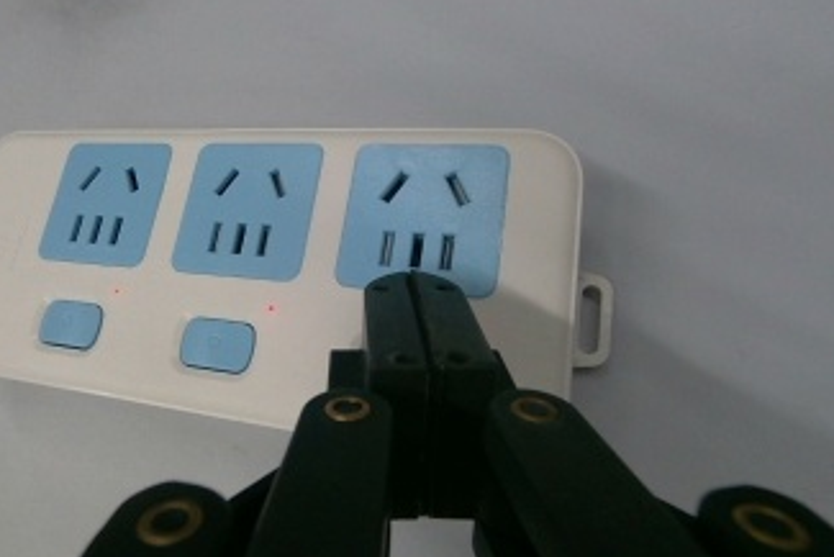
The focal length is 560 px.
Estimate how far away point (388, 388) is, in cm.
7.4
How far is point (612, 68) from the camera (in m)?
0.145
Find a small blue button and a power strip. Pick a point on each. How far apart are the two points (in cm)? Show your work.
Small blue button: at (216, 340), depth ≈ 12.4 cm
Power strip: at (168, 252), depth ≈ 13.5 cm
Gap across the image ≈ 2.4 cm
Depth gap = 13.5 − 12.4 = 1.1 cm
Distance = √(gap across the image² + depth gap²) = √(2.4² + 1.1²) = 2.6 cm
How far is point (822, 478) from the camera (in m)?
0.110
